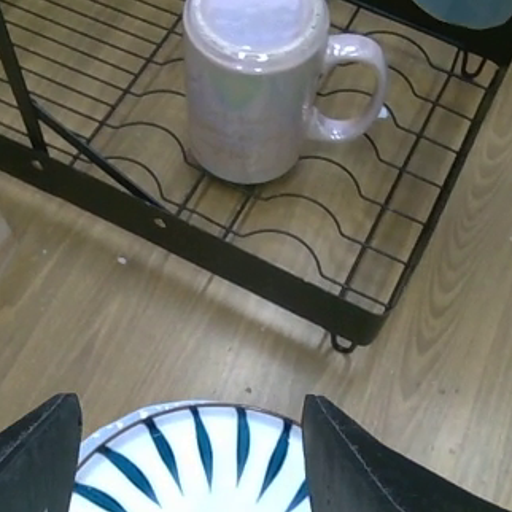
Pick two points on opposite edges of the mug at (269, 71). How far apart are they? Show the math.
Real span ~ 12.1 cm
Endpoints: (187, 75), (385, 66)
Span in the image = sqrt((385 - 187)**2 + (75 - 66)**2) = 198 px
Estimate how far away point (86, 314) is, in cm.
43.8
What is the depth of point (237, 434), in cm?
36.3
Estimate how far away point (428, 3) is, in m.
0.357
